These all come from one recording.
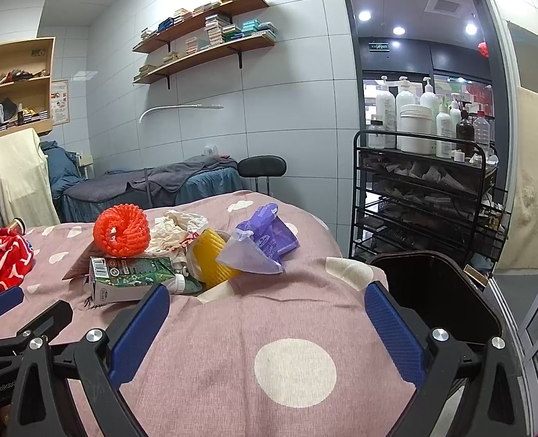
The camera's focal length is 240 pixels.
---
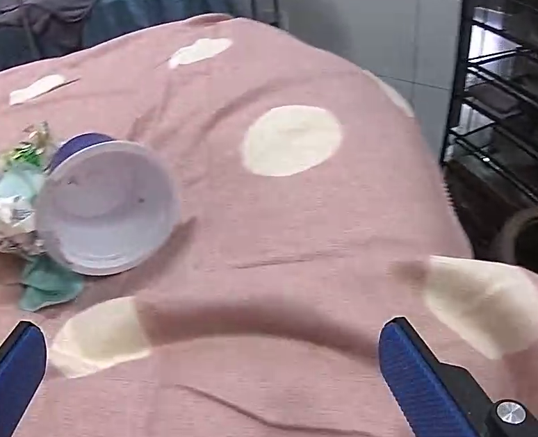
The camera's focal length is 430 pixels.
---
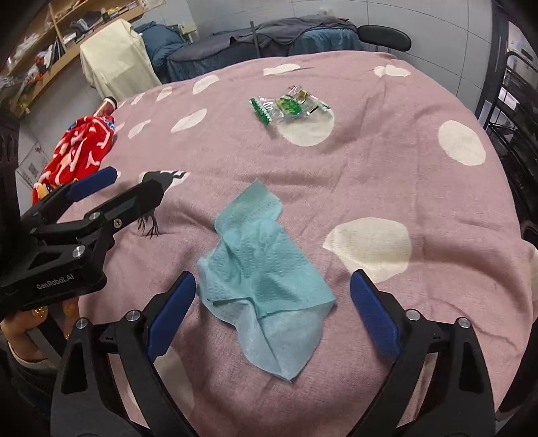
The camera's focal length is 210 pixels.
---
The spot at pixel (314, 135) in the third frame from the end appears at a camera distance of 134.8 cm.
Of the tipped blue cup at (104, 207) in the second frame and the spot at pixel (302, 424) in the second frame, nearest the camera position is the spot at pixel (302, 424) in the second frame.
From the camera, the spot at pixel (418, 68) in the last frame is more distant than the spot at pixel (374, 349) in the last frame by 62.2 cm.
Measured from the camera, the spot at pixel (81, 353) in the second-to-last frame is 19.3 cm away.
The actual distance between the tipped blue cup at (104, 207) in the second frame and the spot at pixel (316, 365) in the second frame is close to 20.4 cm.
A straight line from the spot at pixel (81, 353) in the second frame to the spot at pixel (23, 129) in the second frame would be 24.7 cm long.
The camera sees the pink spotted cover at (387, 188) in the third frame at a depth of 18.0 cm.
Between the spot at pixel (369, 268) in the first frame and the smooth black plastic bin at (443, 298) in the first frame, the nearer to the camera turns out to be the spot at pixel (369, 268) in the first frame.
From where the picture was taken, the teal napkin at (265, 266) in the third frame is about 10.5 cm away.
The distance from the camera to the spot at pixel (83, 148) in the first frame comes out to 227.1 cm.
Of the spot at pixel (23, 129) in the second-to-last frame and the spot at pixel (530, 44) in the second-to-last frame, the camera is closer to the spot at pixel (23, 129) in the second-to-last frame.
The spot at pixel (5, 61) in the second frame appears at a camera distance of 91.7 cm.
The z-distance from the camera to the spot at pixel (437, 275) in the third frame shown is 9.7 cm.
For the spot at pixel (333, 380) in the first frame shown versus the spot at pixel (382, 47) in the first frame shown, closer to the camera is the spot at pixel (333, 380) in the first frame shown.
